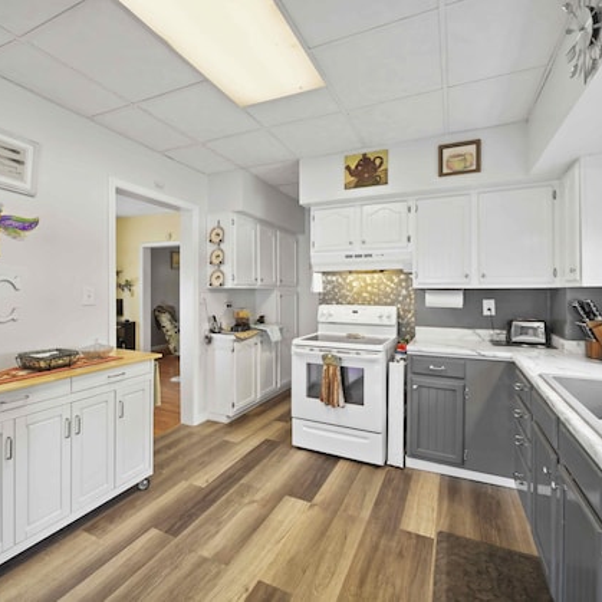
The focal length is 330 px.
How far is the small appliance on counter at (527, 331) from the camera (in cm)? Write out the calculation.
Edges: (507, 331), (548, 333)
Real size ~ 31.7 cm
Apparent size = sqrt((548 - 507)**2 + (333 - 331)**2) = 41 px
Depth = focal length * real size / apparent size = 330 * 31.7 / 41 = 255.1 cm
